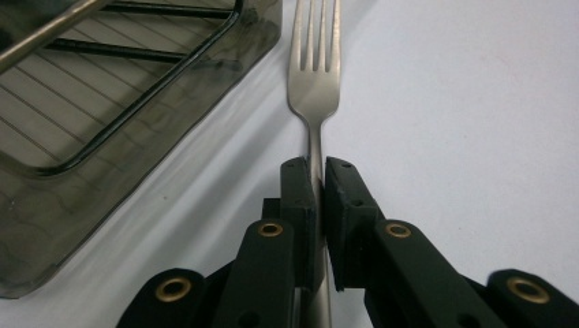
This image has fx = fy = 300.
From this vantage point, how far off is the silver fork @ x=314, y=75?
It's 13.9 cm away.
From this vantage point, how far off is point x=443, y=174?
It's 12.2 cm away.
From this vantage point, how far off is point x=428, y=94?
It's 13.9 cm away.
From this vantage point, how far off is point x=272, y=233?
It's 6.8 cm away.
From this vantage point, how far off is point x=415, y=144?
It's 12.7 cm away.
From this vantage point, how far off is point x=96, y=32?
It's 14.6 cm away.
